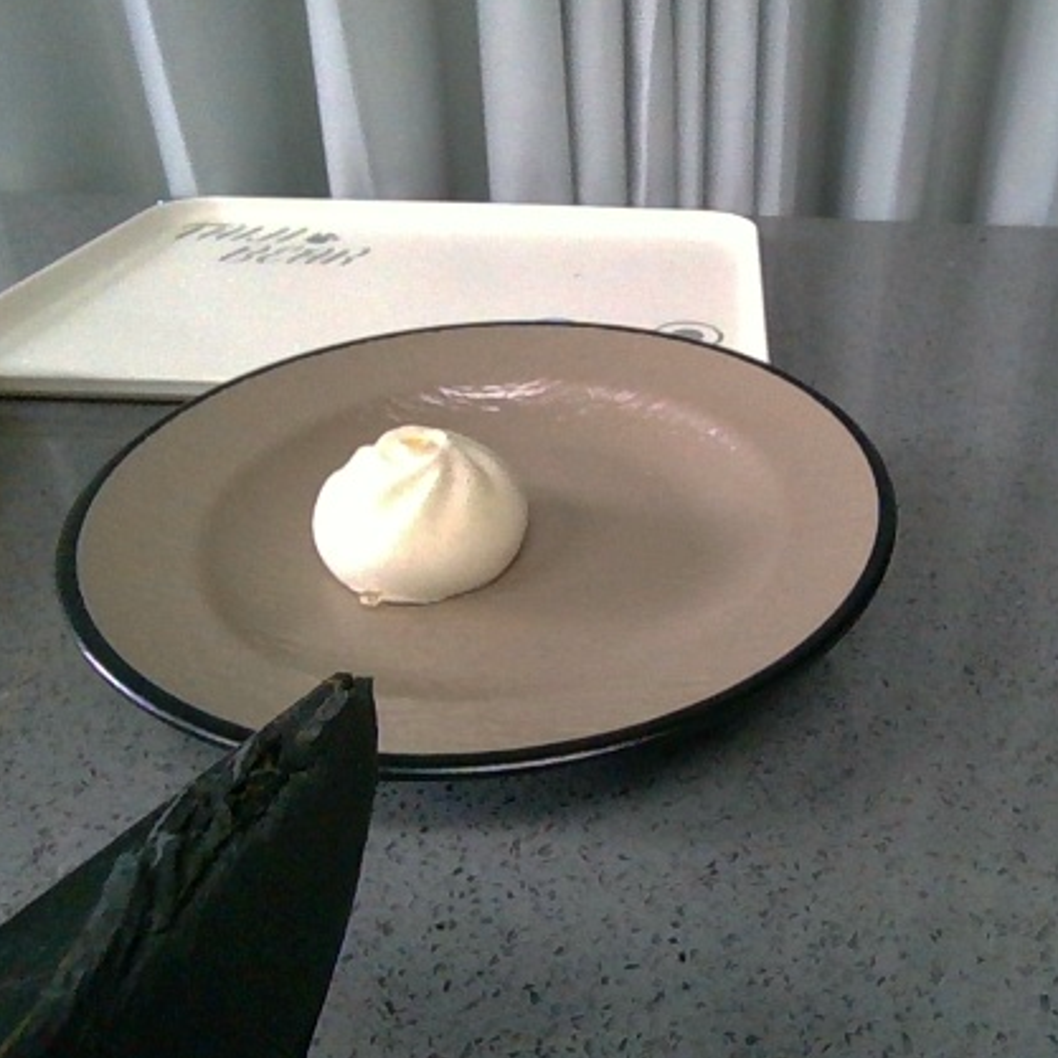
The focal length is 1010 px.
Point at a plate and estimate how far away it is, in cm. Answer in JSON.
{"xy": [714, 511], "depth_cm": 32.1}
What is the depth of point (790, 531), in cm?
29.1
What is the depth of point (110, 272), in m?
0.58
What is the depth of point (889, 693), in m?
0.29
